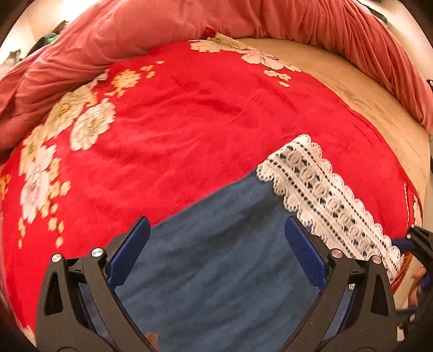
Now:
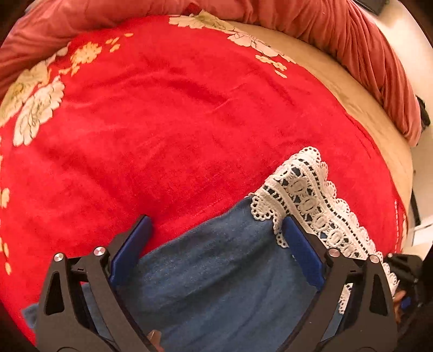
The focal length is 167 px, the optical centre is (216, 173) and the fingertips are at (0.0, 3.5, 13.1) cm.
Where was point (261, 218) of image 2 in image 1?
[265, 179]
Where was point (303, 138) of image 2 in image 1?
[302, 132]
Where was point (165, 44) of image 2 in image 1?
[192, 69]
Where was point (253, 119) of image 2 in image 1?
[263, 123]
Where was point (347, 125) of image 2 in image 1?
[347, 118]
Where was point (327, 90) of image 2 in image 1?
[328, 90]
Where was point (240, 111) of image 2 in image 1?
[253, 118]
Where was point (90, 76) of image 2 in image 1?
[135, 97]
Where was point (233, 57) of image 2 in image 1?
[246, 74]
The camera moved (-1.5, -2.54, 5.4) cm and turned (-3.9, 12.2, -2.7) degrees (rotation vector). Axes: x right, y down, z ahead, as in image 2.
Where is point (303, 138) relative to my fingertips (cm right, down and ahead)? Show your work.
In image 1: (302, 132)
Lens distortion: significant, but it mostly cancels in the depth
With the camera's turn undone = (302, 132) rotated by (3.9, -12.2, 2.7) degrees = (264, 127)
Disparity in x = 264 - 303 = -39 px
Pixels from centre = 264 - 216 = 48 px
Depth = (focal length * move right - pixels from centre * move ahead) / disparity = (167 * (-1.5) - 48 * 5.4) / (-39) = (-250.5 - 259.2) / (-39) = -509.7 / (-39) = 13.1 cm
Right of the camera ~ 7.7 cm
Down from the camera ~ -3.1 cm
Offset = (right, down, depth) - fingertips = (7.7, -3.1, 13.1) - (0.0, 3.5, 13.1) = (7.7, -6.6, 0.0) cm
Would the fingertips close on that exact spot? no
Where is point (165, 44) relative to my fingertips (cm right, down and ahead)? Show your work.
In image 1: (192, 69)
Lens distortion: too large to triangulate
Depth ~ 17.7 cm
Right of the camera ~ -7.3 cm
Down from the camera ~ -18.5 cm
Offset = (right, down, depth) - fingertips = (-7.3, -18.5, 17.7) - (0.0, 3.5, 13.1) = (-7.3, -22.0, 4.6) cm
Would the fingertips close on that exact spot? no
